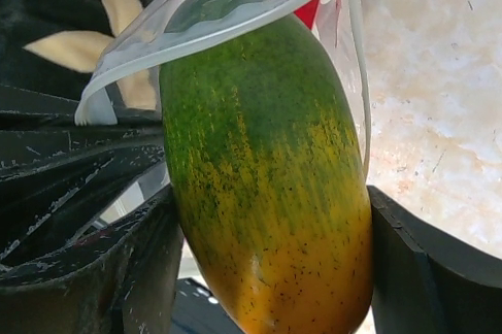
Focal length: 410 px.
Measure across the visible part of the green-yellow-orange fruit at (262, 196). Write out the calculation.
Physical size ~ 5.3 cm
Endpoints: (180, 216), (363, 172)
Size in the image = sqrt((363 - 180)**2 + (216 - 172)**2) = 188 px
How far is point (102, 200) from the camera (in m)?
0.159
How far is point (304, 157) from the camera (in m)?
0.102
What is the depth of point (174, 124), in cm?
11.1
